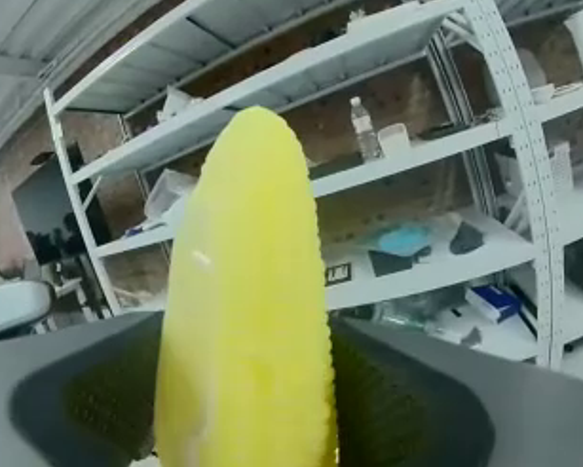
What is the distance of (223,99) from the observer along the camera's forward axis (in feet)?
2.933

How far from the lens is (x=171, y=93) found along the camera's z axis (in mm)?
1176

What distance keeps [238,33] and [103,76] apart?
28.40 inches

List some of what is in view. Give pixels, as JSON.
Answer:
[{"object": "cob", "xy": [242, 342]}]

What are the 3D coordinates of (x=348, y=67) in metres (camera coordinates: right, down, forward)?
(0.258, -0.682, 1.070)

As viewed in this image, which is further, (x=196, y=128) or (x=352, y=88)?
(x=352, y=88)

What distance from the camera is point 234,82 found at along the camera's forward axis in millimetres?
1465

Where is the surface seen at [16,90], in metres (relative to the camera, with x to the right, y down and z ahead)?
(-2.765, -1.337, 1.845)

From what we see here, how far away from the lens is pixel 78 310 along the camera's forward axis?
243.9 centimetres

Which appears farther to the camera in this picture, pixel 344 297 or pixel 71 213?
pixel 71 213

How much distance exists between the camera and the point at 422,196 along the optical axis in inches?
56.07

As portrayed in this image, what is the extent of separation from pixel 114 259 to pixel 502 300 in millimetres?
2600

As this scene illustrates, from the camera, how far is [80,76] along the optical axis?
1.710m

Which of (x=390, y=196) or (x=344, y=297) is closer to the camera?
(x=344, y=297)

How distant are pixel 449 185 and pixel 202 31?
140.7 cm

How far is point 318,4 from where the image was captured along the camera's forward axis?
1160mm

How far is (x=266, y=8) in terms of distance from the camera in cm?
105.0

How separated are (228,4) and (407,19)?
2.367 ft
